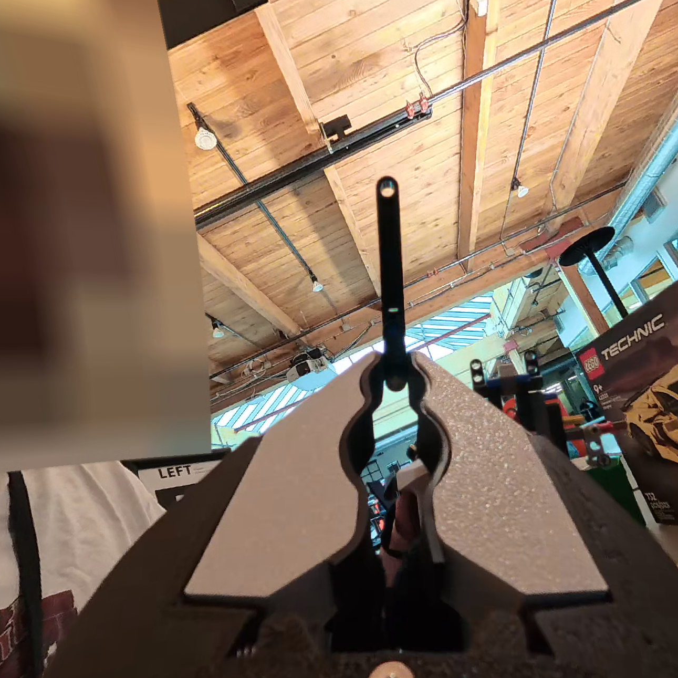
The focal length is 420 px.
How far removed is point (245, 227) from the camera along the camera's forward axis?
13.153 feet

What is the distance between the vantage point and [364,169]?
3.855 m

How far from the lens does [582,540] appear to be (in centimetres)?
6.2

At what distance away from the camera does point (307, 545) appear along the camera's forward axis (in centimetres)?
6.8

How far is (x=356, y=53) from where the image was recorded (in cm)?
295.1

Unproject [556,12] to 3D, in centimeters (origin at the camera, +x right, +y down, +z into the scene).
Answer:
(157.4, -225.2, 315.4)

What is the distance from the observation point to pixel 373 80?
124.06 inches

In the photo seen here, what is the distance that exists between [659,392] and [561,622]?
51.4 cm

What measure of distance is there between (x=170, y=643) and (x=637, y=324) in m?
0.546

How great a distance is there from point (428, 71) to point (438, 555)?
12.283 ft

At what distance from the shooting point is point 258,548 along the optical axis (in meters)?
0.069

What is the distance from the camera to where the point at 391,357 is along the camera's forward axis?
136 mm

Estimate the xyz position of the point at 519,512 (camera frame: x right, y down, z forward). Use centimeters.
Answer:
(3.3, 3.2, 6.8)

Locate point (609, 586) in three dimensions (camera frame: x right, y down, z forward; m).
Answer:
(0.041, 0.038, 0.054)

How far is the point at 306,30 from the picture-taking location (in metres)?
2.755
